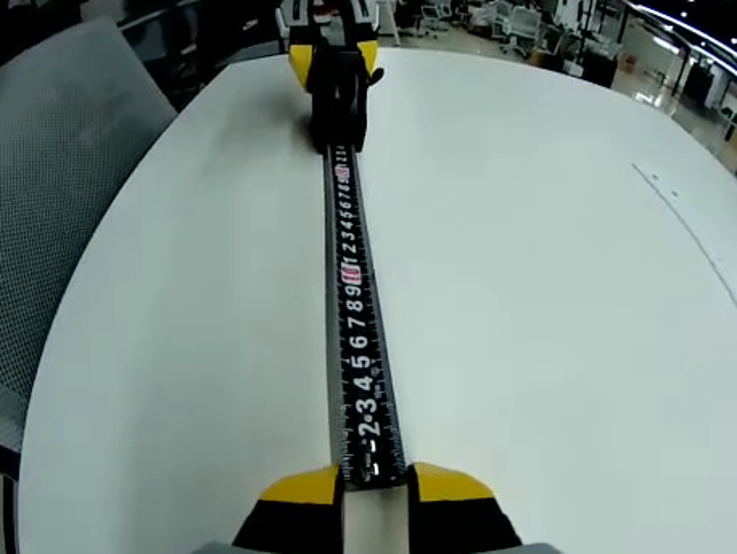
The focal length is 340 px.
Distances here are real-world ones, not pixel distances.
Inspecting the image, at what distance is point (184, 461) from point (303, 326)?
88mm

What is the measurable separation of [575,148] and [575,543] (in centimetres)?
37.3

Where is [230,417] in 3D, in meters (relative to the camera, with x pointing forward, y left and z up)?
(0.133, 0.062, -0.061)

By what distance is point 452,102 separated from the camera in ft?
1.212

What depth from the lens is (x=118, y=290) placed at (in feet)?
0.588

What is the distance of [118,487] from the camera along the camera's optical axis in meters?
0.105

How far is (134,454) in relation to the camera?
0.116m

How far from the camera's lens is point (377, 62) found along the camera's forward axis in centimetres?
49.1

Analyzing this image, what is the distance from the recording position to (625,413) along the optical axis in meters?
0.131

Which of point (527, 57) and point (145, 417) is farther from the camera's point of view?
point (527, 57)

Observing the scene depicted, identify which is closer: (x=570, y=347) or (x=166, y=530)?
(x=166, y=530)

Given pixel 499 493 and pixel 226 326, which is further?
pixel 226 326

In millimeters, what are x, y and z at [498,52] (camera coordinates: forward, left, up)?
(3505, -1633, 2975)

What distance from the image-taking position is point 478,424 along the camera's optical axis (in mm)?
133

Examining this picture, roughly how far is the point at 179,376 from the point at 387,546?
0.403 ft

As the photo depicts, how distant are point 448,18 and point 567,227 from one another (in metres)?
5.780

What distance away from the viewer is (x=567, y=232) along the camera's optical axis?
217 millimetres

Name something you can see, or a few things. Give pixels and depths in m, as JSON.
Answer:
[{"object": "blade", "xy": [354, 313], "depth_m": 0.157}]
